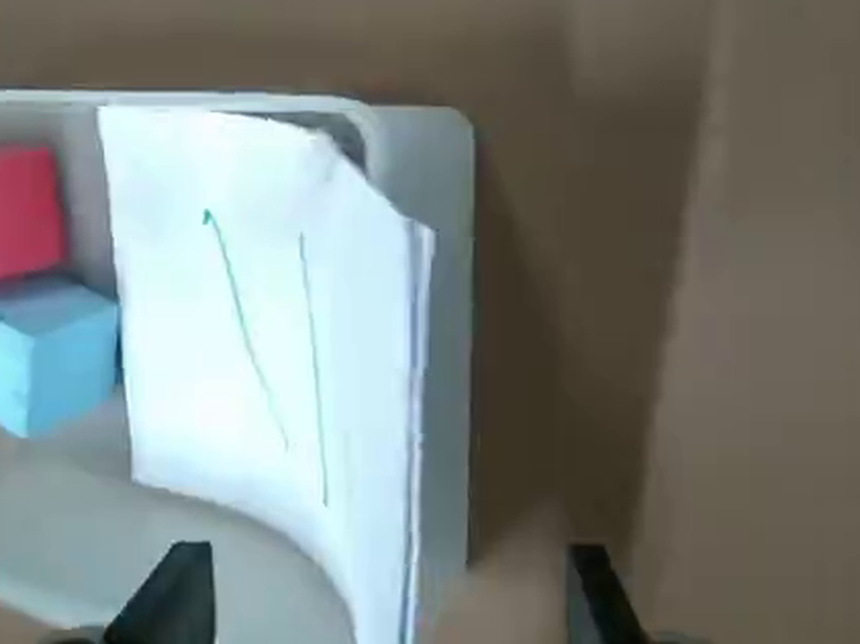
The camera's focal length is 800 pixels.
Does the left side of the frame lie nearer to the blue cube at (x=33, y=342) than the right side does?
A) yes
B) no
A) yes
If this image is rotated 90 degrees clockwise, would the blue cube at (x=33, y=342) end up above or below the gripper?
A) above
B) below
A) above
